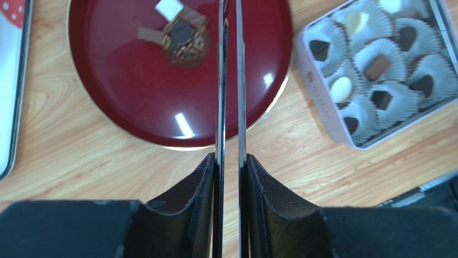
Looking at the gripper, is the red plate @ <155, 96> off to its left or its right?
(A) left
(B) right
A

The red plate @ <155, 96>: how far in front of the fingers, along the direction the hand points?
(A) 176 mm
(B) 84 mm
A

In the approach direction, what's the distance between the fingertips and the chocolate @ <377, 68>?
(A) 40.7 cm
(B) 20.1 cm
B

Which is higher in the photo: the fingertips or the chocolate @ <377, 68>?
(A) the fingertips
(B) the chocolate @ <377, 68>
B

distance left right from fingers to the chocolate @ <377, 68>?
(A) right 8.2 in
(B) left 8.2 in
A

